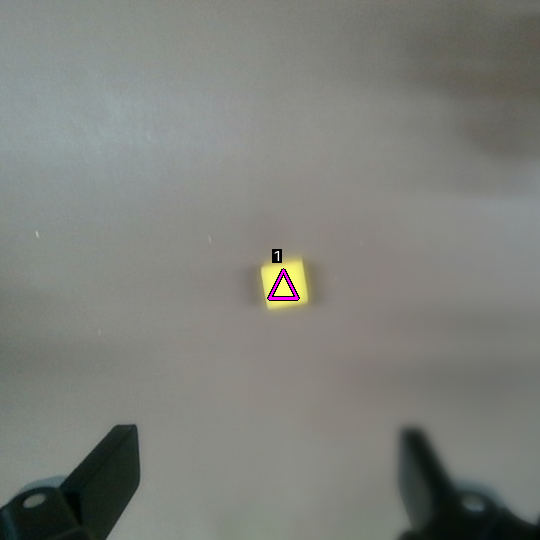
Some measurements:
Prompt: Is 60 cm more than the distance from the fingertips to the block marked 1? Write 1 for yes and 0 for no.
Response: 1

